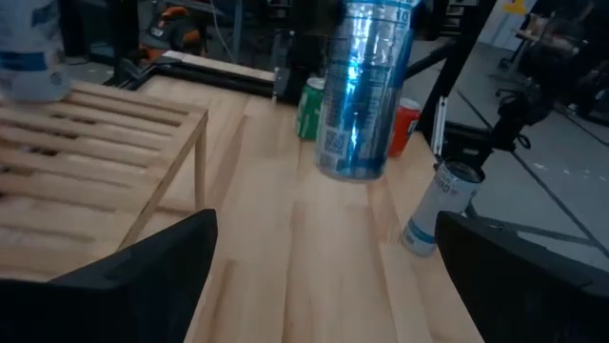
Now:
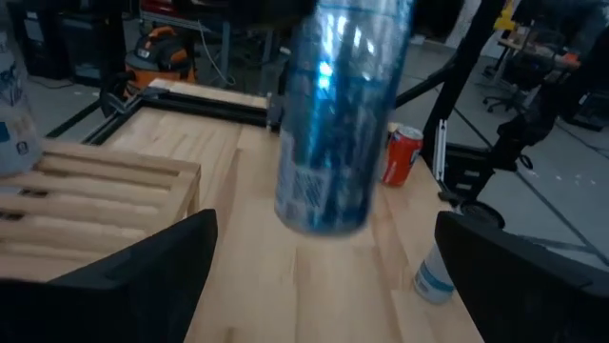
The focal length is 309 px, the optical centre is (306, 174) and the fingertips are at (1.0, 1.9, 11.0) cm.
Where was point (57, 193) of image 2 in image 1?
[83, 120]
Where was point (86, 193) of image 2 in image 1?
[105, 122]
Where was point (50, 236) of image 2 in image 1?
[66, 155]
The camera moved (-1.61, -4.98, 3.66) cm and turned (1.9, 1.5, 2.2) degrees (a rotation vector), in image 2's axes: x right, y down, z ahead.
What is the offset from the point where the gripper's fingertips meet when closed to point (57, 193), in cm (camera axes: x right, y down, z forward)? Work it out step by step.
Same point in image 1: (83, 120)
Lens distortion: small
Without the rotation = (83, 120) rotated by (-1.9, -1.5, -2.2) degrees = (70, 138)
Disparity in y = 138 − 193 = -55 px
Pixels from centre = 138 − 174 = -36 px
Depth = (focal length × move down − pixels from centre × move ahead) ÷ disparity = (309 × (-4.98) − (-36) × 3.66) ÷ (-55) = (-1538.82 − (-131.76)) ÷ (-55) = -1407.06 ÷ (-55) = 25.6 cm
Right of the camera ≈ -20.9 cm
Down from the camera ≈ 1.6 cm
From the fingertips = (right, down, depth) − fingertips = (-20.9, 1.6, 25.6) − (1.0, 1.9, 11.0) = (-21.9, -0.3, 14.6) cm
Would the fingertips close on that exact spot? no
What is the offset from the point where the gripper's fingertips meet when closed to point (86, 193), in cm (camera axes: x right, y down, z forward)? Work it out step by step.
Same point in image 1: (105, 122)
Lens distortion: small
Without the rotation = (105, 122) rotated by (-1.9, -1.5, -2.2) degrees = (93, 140)
Disparity in y = 140 − 193 = -53 px
Pixels from centre = 140 − 174 = -34 px
Depth = (focal length × move down − pixels from centre × move ahead) ÷ disparity = (309 × (-4.98) − (-34) × 3.66) ÷ (-53) = (-1538.82 − (-124.44)) ÷ (-53) = -1414.38 ÷ (-53) = 26.7 cm
Right of the camera ≈ -19.3 cm
Down from the camera ≈ 1.7 cm
From the fingertips = (right, down, depth) − fingertips = (-19.3, 1.7, 26.7) − (1.0, 1.9, 11.0) = (-20.3, -0.2, 15.7) cm
Would the fingertips close on that exact spot? no
